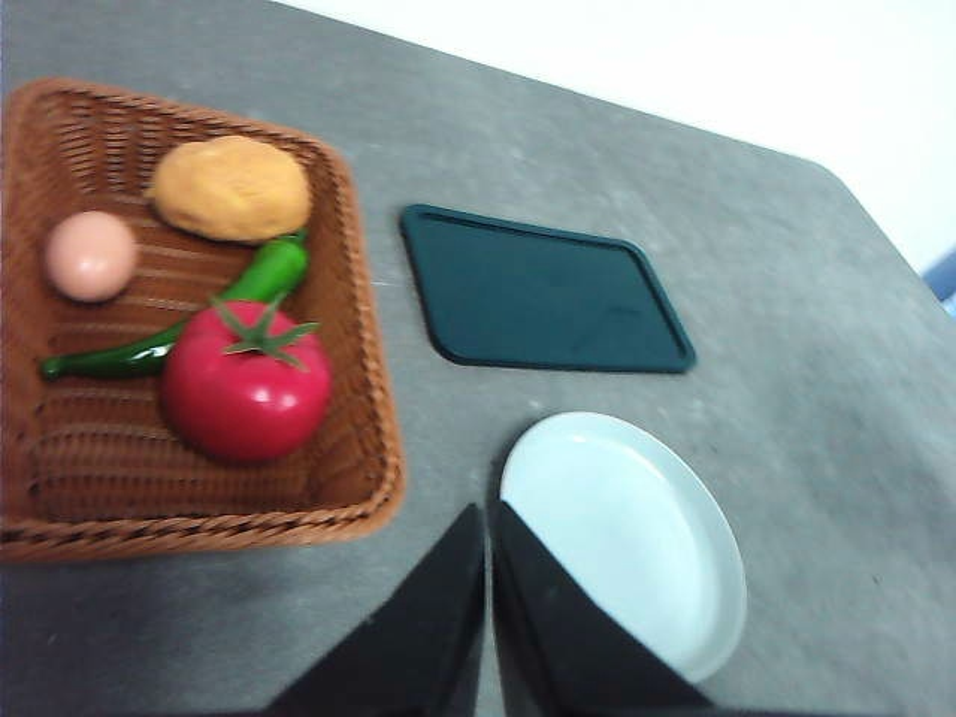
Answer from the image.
- Would you mind estimating how wide the small pale pink fruit at 90,257 is?
- 50 millimetres
- Please report the distance between the lens and the green chili pepper.
- 354 millimetres
- Does the orange-yellow fruit at 232,188 fit in 130 millimetres of space side to side?
- yes
- Estimate the camera's range to the flat dark tray.
- 591 millimetres
